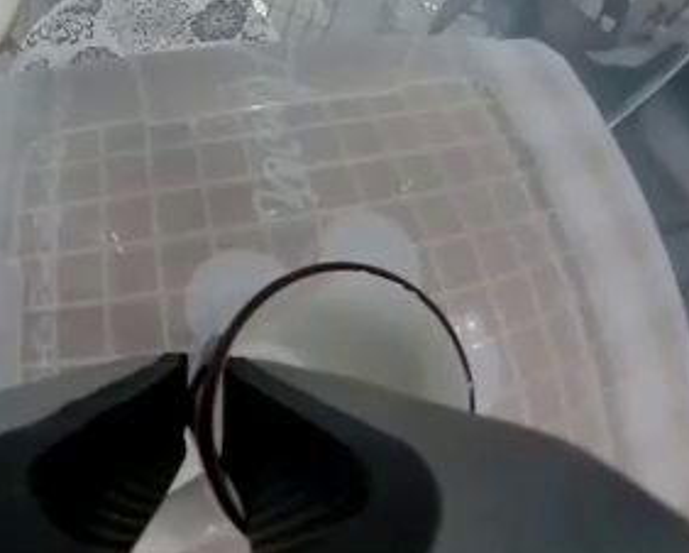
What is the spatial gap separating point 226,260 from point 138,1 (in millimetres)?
517

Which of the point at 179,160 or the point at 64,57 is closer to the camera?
the point at 179,160

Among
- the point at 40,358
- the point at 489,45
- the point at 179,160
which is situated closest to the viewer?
the point at 40,358

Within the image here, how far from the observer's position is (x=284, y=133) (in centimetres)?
22.7

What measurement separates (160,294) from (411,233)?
0.497 ft

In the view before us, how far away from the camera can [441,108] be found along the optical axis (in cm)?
26.9

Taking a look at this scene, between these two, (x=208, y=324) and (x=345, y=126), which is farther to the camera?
(x=345, y=126)

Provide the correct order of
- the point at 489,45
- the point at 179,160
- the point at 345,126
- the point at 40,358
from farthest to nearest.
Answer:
1. the point at 489,45
2. the point at 345,126
3. the point at 179,160
4. the point at 40,358

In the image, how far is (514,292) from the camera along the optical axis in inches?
9.70

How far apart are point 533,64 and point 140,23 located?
52.8cm

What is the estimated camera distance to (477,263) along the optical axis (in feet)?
0.799

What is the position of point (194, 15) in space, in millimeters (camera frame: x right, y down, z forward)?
(-206, -396, 437)

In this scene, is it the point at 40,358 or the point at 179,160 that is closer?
the point at 40,358

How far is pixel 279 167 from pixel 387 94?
0.106 metres

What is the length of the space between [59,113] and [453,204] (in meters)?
0.277

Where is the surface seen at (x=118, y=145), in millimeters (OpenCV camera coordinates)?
(-140, -80, 191)

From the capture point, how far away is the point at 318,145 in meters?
0.232

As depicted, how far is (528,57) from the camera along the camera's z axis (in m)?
0.320

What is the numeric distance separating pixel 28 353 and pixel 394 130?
269 millimetres

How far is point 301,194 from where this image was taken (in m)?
0.220

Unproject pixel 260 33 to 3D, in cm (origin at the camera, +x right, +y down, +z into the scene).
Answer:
(-10.1, -34.7, 44.8)

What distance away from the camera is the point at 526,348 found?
0.786 feet

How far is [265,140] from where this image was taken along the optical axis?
222 mm
